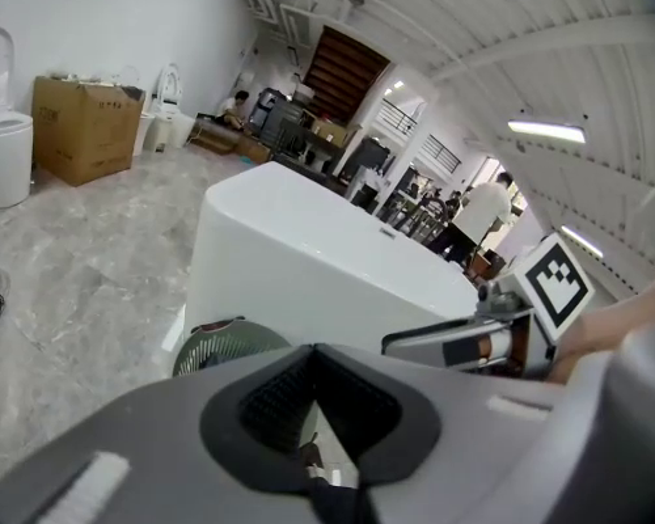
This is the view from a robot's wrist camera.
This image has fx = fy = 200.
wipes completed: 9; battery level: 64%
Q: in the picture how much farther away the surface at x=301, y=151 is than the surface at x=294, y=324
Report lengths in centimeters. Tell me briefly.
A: Depth difference is 224.4 centimetres.
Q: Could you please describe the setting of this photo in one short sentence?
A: It is a large indoor space with white walls and a grey marbled floor.
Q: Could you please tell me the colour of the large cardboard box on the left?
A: Brown
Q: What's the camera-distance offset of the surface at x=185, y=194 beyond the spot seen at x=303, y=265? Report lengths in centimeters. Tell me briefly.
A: 80.4 centimetres.
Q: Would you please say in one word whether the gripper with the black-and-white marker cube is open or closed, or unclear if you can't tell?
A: Unclear
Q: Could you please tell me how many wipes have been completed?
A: 9 wipes
